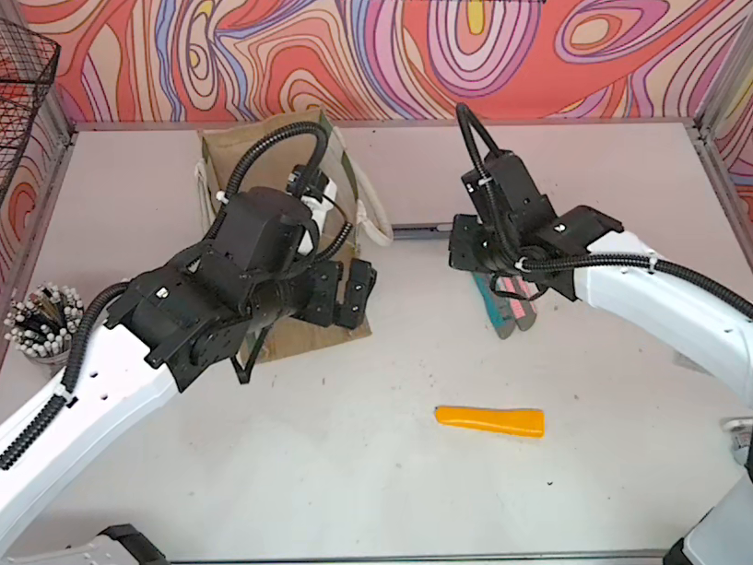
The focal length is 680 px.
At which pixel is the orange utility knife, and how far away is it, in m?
(501, 421), 0.881 m
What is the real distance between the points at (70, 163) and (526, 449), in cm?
88.5
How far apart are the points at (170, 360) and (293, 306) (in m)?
0.16
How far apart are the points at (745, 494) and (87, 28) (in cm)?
107.3
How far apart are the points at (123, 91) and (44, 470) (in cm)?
88.9
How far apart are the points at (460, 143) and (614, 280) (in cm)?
19.9
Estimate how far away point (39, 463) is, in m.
0.43
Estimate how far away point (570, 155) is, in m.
1.24
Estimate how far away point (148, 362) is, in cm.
47.0
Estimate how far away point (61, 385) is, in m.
0.46
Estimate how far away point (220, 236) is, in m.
0.54
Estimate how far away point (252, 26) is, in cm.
110.9
